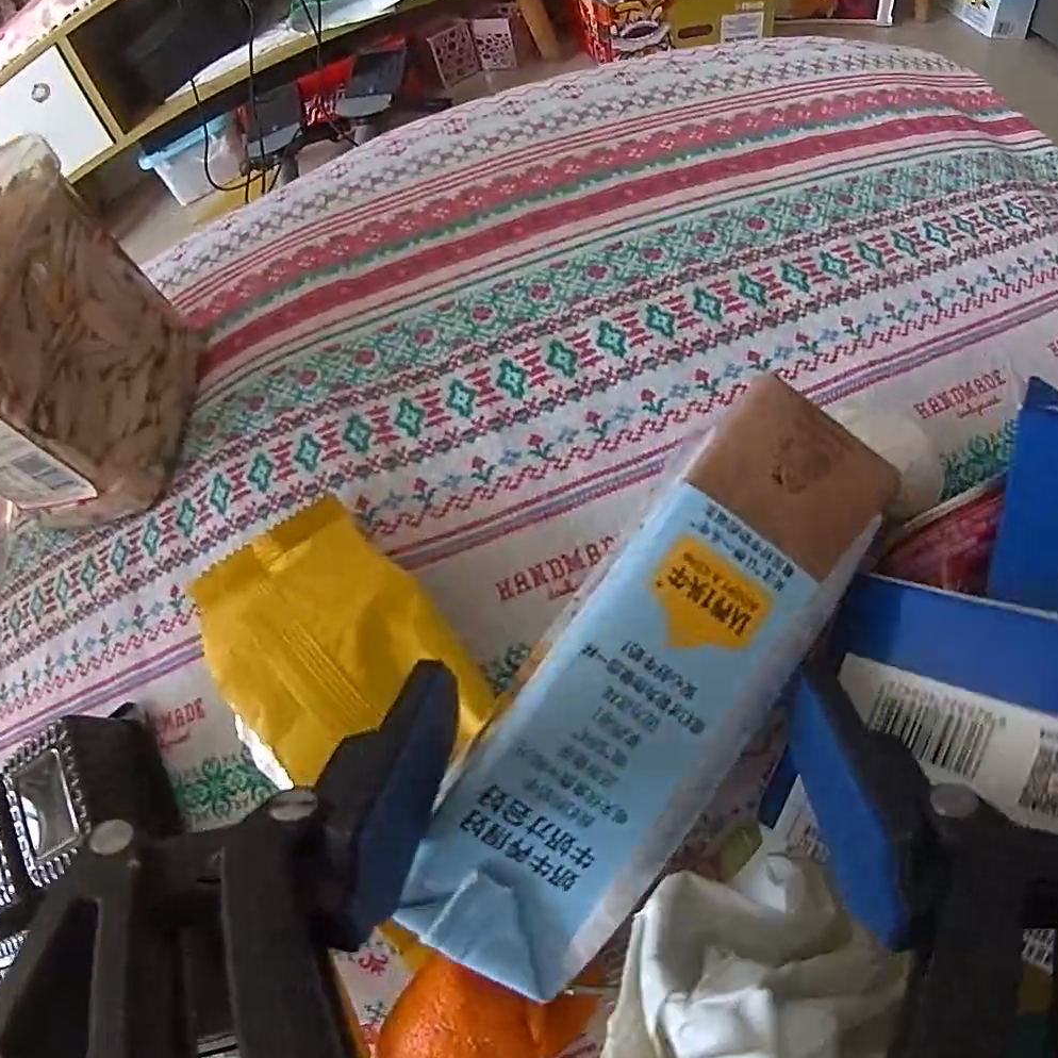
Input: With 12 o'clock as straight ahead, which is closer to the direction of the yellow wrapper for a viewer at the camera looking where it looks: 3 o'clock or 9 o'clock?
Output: 9 o'clock
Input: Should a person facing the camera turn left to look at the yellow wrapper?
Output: no
